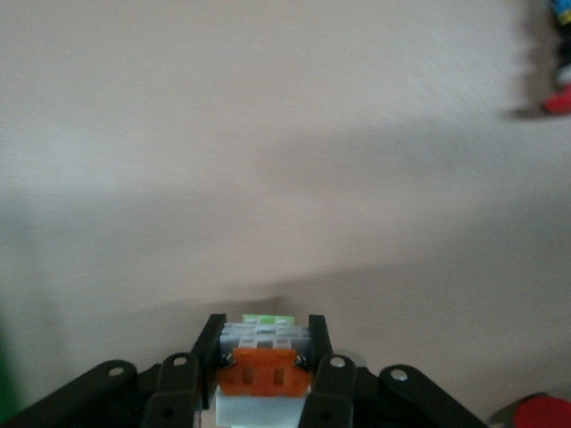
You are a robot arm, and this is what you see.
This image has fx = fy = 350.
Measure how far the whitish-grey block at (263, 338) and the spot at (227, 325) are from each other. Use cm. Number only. 2.2
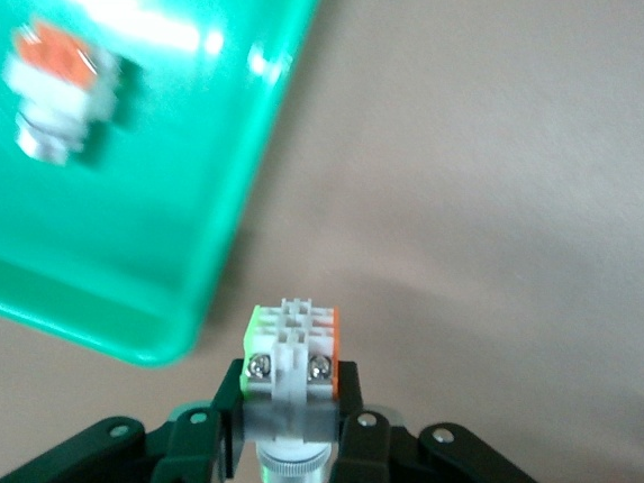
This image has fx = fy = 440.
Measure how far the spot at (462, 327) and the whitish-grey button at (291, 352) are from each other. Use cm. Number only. 16.7
